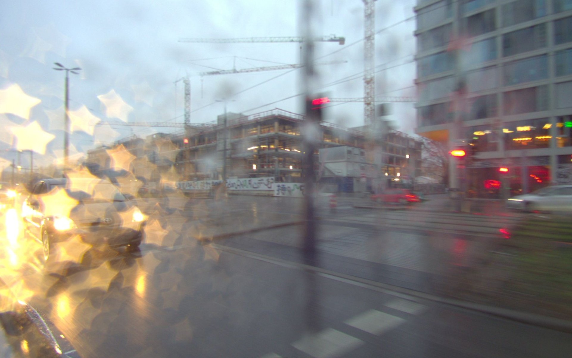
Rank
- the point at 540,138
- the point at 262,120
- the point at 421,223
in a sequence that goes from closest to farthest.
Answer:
the point at 421,223
the point at 540,138
the point at 262,120

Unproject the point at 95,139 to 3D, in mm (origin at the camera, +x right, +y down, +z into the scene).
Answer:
(-18100, -3605, 28910)

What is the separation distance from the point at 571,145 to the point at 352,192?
102 feet

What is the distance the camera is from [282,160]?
76566mm

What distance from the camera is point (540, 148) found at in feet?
97.2

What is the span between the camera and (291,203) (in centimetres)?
4401

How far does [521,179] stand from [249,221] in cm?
3325

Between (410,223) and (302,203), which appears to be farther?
(302,203)

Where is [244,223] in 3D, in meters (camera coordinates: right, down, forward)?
(-1.18, 1.40, 9.51)

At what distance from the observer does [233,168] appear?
243 ft

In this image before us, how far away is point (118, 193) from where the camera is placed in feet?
22.3

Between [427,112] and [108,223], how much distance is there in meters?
14.8

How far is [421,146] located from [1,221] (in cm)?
2850

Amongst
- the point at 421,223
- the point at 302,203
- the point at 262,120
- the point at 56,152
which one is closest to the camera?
the point at 421,223

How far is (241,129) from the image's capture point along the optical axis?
238 ft

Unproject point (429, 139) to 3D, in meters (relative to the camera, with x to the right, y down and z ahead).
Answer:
(7.64, -1.93, 15.31)

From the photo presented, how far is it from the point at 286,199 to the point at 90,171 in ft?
82.9

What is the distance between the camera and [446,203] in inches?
586

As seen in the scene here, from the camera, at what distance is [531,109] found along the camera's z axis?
3038 centimetres

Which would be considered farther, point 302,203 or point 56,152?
point 302,203

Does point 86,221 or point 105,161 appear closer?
point 86,221

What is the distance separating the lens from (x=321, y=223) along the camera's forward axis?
10043 millimetres

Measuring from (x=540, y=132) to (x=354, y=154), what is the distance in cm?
2890
